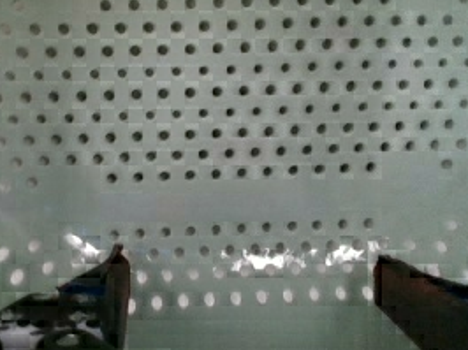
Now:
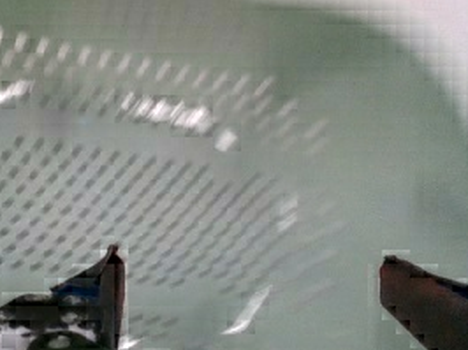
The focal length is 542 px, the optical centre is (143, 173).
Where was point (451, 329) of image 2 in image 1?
on the gripper
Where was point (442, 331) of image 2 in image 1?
on the gripper
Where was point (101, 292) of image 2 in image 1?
on the gripper
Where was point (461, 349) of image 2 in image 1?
on the gripper
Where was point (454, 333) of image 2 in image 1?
on the gripper
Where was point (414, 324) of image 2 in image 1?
on the gripper
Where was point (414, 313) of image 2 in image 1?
on the gripper
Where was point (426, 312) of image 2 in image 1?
on the gripper
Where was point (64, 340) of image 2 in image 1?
on the gripper
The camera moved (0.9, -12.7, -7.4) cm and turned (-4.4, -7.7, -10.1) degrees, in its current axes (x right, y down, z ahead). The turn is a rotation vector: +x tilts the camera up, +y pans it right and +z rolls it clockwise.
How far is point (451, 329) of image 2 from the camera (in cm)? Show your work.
Match in image 1: it moves with the camera, so can't triangulate
Estimated depth ≈ 13.5 cm
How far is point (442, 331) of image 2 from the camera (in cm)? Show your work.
Match in image 1: it moves with the camera, so can't triangulate
Estimated depth ≈ 13.8 cm
